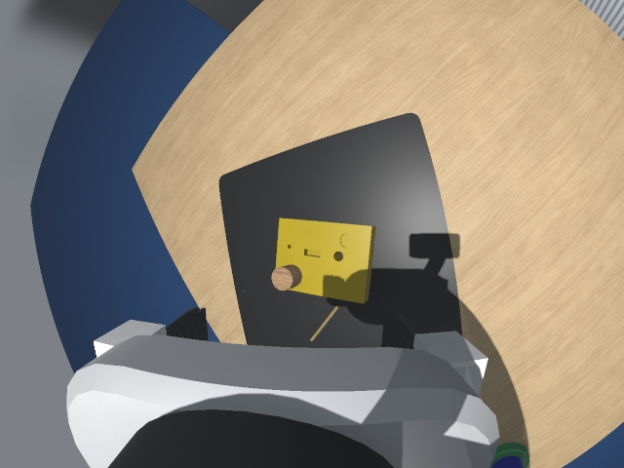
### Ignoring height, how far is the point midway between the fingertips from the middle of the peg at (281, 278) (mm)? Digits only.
149

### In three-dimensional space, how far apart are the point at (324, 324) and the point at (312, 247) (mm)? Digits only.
131

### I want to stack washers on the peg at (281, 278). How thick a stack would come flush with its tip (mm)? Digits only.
32

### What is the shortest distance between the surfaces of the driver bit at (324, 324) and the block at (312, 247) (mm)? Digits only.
19

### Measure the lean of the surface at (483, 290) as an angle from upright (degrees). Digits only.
90

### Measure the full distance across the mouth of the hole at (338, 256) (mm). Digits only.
15

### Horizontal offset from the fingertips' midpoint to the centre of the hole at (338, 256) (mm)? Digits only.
72

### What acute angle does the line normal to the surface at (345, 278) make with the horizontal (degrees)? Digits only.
90

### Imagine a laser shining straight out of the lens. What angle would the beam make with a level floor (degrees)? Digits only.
66

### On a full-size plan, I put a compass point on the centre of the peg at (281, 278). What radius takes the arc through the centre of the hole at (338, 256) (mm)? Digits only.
84

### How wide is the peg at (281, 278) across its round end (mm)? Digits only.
36

